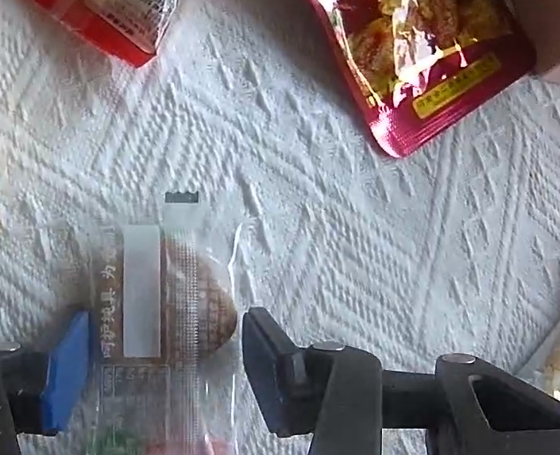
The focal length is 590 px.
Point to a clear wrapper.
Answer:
[161,329]

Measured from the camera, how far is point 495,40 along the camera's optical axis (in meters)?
0.229

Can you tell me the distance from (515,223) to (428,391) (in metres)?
0.145

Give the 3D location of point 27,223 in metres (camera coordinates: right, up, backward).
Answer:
(-0.073, 0.001, -0.162)

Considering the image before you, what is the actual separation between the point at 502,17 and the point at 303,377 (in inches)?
7.60

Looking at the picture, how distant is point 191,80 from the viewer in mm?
189

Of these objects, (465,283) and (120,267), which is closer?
(120,267)

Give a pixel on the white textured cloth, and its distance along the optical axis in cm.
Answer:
(240, 146), 18.9 cm

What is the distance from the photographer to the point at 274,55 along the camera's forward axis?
0.201 metres

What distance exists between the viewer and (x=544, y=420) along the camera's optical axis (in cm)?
8.3

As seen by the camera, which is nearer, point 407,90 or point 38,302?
point 38,302

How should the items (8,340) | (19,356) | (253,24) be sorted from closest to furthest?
1. (19,356)
2. (8,340)
3. (253,24)

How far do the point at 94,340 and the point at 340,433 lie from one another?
0.101 metres

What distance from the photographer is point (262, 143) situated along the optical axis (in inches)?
7.53

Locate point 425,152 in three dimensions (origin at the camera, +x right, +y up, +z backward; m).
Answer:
(0.054, 0.026, -0.213)

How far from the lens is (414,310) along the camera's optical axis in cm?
19.9

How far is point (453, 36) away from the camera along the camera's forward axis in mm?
220

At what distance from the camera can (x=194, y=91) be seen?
0.189m

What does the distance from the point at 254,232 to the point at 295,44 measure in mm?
70
